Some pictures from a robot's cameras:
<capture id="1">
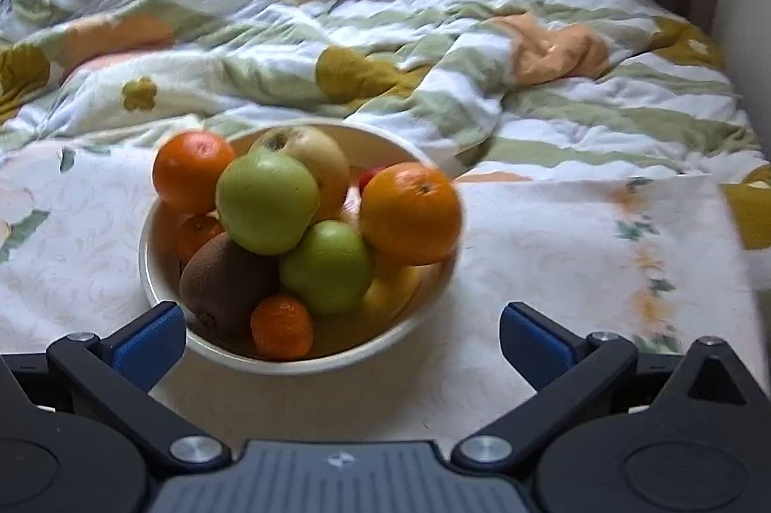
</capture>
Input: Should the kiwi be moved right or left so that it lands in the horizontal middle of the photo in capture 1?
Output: Right.
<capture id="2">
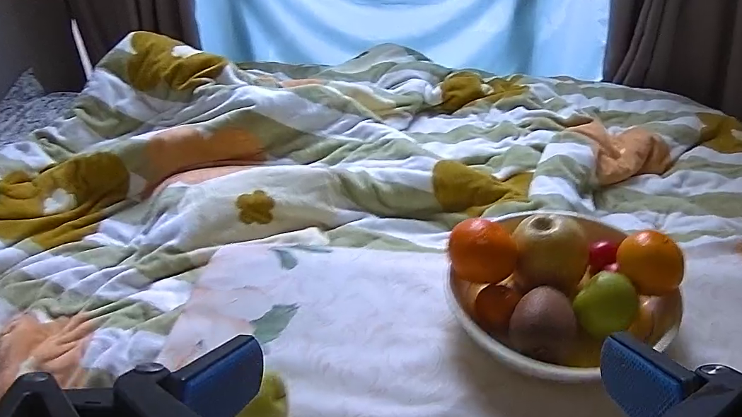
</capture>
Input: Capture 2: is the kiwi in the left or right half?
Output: Right.
